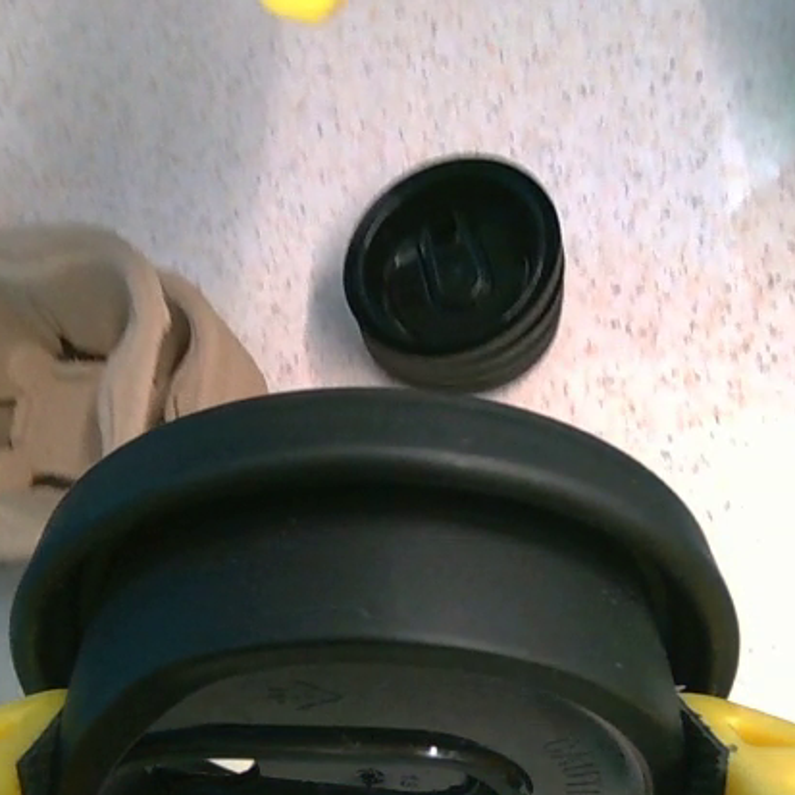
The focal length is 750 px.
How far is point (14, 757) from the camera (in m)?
0.073
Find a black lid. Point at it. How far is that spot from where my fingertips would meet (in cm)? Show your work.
Where the fingertips would meet: pixel (373, 736), depth ≈ 9.3 cm
Black lid: pixel (455, 258), depth ≈ 31.6 cm
Forward = object depth - fingertip depth = 31.6 - 9.3 = 22.3 cm
Right of the fingertips ≈ 3.7 cm
Down from the fingertips ≈ -11.9 cm
Straight-line distance = √(forward² + right² + down²) = √(22.3² + 3.7² + (-11.9)²) = 25.5 cm
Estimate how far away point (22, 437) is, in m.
0.267
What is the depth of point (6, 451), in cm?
27.0
